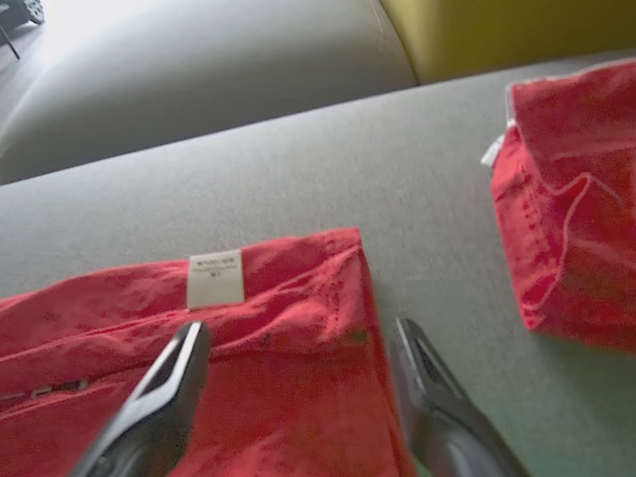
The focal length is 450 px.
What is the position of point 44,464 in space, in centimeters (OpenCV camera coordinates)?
(-11.4, 9.5, 17.5)

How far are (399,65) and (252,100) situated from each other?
179mm

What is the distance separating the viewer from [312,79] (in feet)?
1.76

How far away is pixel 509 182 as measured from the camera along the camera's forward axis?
20.6 cm

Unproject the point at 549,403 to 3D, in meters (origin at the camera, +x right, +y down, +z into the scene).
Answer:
(0.086, 0.062, 0.169)

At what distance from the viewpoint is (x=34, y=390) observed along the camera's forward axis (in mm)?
195

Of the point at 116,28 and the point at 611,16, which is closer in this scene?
the point at 611,16

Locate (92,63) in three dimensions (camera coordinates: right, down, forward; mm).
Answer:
(-322, -250, 628)

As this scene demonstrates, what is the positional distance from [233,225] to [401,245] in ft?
0.34

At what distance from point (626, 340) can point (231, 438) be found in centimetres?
15.2

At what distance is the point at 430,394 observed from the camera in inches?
3.18

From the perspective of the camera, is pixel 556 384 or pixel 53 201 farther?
pixel 53 201

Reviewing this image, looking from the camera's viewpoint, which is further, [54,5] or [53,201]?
[54,5]

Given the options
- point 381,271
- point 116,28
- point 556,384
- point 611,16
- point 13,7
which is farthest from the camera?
point 13,7

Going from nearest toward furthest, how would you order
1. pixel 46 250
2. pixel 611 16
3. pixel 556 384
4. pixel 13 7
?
1. pixel 556 384
2. pixel 46 250
3. pixel 611 16
4. pixel 13 7

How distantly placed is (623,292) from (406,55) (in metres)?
0.47

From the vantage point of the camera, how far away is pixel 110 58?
620mm

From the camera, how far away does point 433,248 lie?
23.0 cm

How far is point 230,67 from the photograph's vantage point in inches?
21.46

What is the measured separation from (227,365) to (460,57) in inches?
17.01

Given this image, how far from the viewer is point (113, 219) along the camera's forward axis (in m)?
0.31

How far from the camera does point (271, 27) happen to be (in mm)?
577

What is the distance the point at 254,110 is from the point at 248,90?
0.02 metres
